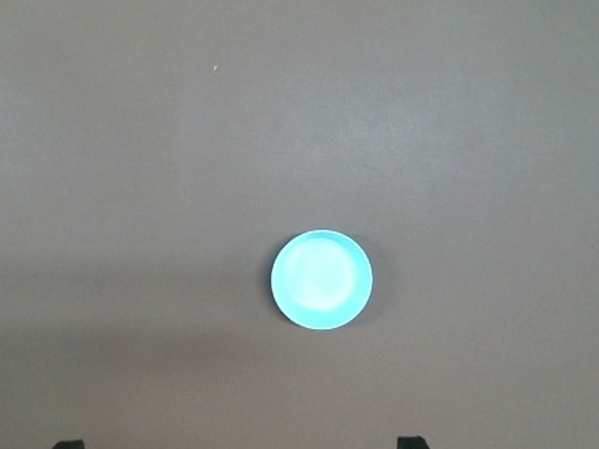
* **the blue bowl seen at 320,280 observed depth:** 26 inches
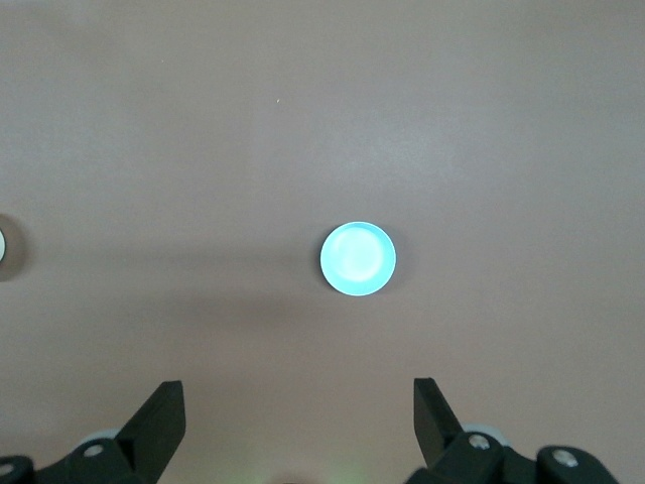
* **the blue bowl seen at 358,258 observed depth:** 26 inches
